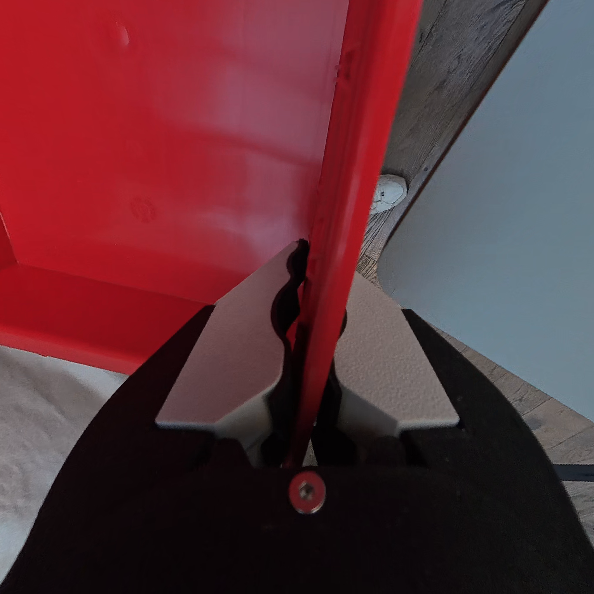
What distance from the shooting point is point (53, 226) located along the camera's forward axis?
0.615 ft

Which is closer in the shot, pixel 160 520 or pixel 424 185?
pixel 160 520

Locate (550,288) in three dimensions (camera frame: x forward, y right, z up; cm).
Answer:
(15.0, 12.7, 0.5)

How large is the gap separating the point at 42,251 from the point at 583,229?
29.0cm

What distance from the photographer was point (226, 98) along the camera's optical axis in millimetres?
138

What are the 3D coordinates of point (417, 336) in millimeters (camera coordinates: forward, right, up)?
(85, 33, -10)

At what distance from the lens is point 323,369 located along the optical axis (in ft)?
0.264

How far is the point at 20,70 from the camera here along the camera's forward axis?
144mm

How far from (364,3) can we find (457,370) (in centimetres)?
8.1

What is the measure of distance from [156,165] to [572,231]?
0.203 meters

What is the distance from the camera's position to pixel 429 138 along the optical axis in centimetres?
84.5

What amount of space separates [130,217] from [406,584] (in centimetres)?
19.3

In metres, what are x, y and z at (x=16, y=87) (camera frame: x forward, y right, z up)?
(0.148, -0.132, 0.100)

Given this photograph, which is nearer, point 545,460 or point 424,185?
point 545,460

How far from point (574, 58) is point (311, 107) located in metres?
0.102

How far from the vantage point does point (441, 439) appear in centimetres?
6.2

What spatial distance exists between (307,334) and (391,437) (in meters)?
0.036

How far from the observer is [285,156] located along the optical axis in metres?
0.147

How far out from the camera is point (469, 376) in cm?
7.3

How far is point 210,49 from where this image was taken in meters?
0.129
